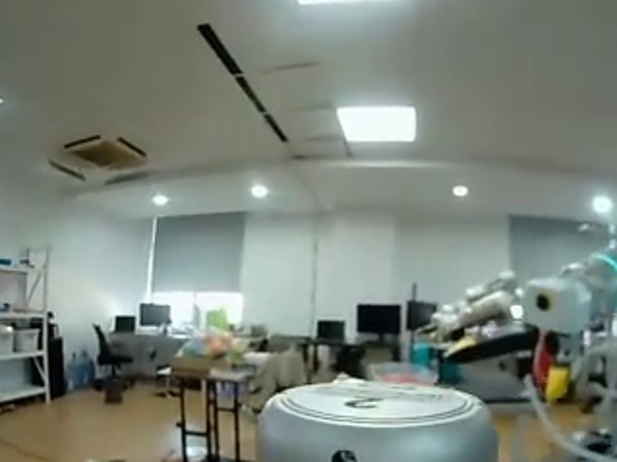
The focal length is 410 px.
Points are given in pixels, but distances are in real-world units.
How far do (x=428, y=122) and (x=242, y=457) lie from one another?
297.1 cm

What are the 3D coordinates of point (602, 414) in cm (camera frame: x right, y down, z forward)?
(163.9, 97.3, 169.0)

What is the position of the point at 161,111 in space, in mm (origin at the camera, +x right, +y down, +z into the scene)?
(-1210, -1014, 3118)

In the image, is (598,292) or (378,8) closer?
(598,292)

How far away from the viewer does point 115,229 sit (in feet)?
18.304

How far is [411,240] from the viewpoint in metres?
5.094

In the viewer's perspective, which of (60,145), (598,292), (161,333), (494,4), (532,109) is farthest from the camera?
(161,333)

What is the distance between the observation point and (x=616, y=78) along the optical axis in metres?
2.022

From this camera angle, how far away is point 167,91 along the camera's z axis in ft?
9.279

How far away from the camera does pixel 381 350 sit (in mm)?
4489

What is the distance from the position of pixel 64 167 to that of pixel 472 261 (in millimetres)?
5013

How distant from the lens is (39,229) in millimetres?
4251

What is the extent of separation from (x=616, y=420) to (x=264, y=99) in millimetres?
3198

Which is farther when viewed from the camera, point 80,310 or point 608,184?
point 80,310

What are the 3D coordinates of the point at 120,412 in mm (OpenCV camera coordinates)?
(-2007, 1715, 3605)

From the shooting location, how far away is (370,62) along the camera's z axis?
250.1 cm

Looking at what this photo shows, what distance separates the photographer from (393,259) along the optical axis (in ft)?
16.652

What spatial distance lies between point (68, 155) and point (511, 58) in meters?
4.018

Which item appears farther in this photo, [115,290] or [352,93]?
[115,290]

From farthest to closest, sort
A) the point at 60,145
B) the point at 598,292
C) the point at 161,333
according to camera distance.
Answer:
1. the point at 161,333
2. the point at 60,145
3. the point at 598,292

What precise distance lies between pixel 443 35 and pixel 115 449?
140.46 inches

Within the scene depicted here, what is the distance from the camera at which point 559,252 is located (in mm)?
4492

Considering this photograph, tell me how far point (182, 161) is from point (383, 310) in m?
2.822
